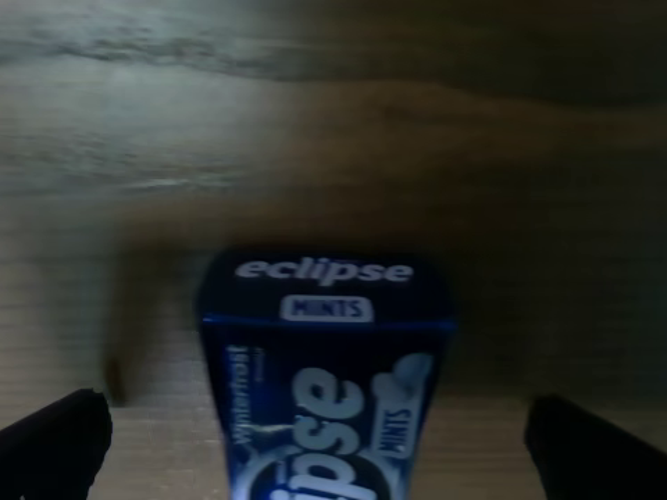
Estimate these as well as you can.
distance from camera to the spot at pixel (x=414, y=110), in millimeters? 74 mm
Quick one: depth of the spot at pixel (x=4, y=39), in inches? 2.6 in
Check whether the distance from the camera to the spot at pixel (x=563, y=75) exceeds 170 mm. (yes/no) no
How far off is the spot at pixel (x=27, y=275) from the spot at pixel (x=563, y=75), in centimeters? 10.1 cm
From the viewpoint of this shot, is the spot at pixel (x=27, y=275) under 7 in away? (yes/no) yes
